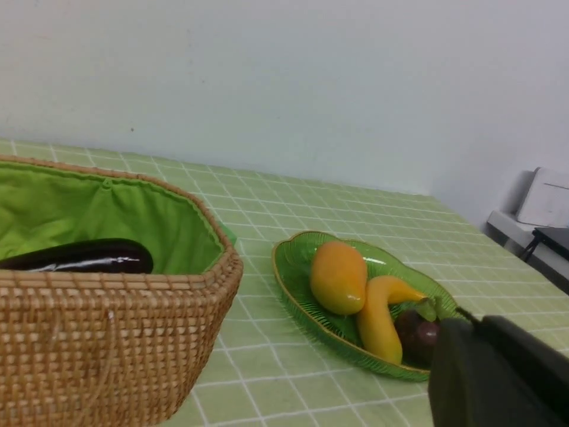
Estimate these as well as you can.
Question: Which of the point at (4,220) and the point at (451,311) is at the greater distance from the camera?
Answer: The point at (451,311).

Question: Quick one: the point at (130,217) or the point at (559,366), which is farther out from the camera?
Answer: The point at (130,217).

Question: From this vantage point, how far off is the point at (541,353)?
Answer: Around 9.8 cm.

